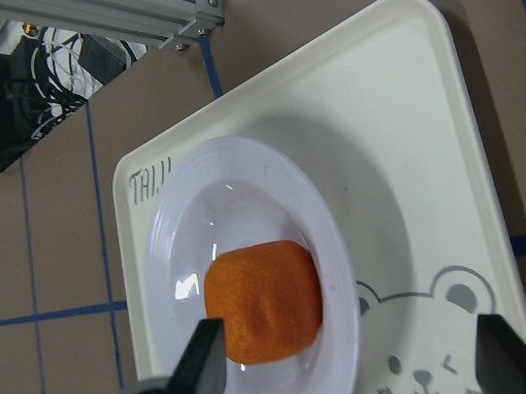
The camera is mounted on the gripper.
Q: What's the planar correction from the current tool axis to the tray at (425, 119), in centimetres? Digits only. Use signs: + is right and down.
A: 5.1, -6.8
Q: How far in the gripper's pointing direction does the plate at (182, 221) lie beyond the fingertips, in centimetres? Digits only.
A: 22.3
Q: How much distance separates the camera from the tray at (425, 119), in centimetres? Digits only.
A: 26.8
Q: I need to line up with the plate at (182, 221). How far sideways, in centimetres? Digits only. Use signs: + is right.
A: -11.7
